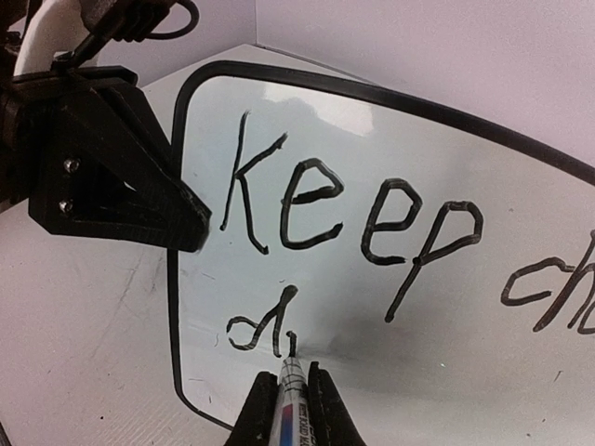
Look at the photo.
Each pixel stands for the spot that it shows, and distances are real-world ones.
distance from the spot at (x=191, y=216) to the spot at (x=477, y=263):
10.6 cm.
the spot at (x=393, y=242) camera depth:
10.3 cm.
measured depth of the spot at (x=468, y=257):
9.6 cm.
